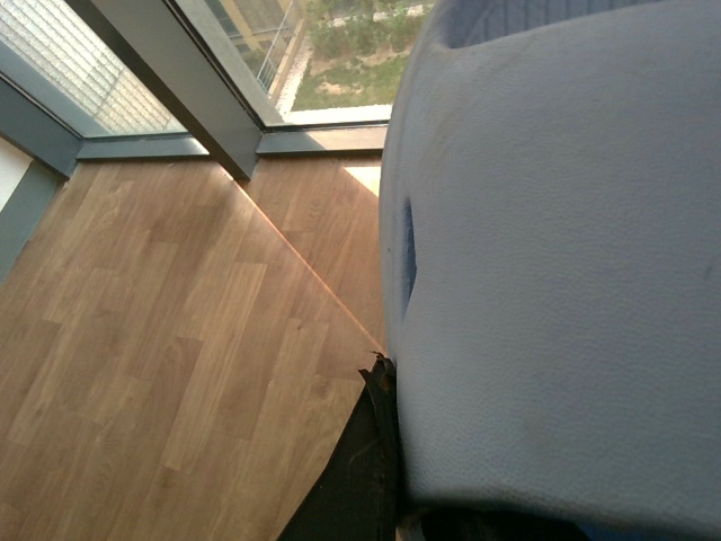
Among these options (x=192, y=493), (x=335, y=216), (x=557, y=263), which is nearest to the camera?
(x=557, y=263)

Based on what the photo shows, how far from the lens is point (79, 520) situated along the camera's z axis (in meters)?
0.911

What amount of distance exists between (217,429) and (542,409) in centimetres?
93.3

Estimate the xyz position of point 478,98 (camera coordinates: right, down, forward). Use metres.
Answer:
(0.020, -0.030, 0.076)

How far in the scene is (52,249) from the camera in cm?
135.6

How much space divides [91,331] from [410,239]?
1.273 metres

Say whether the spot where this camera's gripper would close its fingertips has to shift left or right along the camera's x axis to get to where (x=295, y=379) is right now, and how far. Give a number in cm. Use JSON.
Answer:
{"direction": "left", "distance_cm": 13.6}

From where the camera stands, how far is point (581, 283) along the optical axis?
2.40 inches

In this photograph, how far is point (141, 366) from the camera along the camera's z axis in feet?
3.393

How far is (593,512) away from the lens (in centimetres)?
6.0

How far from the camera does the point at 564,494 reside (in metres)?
0.061

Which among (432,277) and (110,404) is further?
(110,404)

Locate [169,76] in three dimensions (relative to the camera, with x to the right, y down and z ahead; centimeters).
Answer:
(-41.2, -43.3, 96.3)

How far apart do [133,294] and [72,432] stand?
0.344 metres

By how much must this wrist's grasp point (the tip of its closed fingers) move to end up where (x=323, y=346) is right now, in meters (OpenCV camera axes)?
(-0.082, 0.118, 0.797)

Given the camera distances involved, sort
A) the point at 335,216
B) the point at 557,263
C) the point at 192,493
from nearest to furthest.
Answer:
the point at 557,263, the point at 192,493, the point at 335,216

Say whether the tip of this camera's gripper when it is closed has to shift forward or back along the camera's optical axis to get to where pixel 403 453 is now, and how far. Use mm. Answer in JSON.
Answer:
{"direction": "back", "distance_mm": 28}

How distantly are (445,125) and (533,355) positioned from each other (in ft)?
0.138

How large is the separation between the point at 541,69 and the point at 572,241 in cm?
3.0

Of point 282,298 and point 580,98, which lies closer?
point 580,98

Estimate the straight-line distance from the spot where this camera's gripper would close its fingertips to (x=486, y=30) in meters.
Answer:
0.087

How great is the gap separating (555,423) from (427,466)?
20 mm

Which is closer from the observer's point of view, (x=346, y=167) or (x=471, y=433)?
(x=471, y=433)

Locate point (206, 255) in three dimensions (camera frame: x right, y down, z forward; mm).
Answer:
(-386, -53, 1128)

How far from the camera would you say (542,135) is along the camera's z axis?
0.219ft

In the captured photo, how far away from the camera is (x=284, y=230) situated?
1.085m

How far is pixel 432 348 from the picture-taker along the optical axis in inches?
2.90
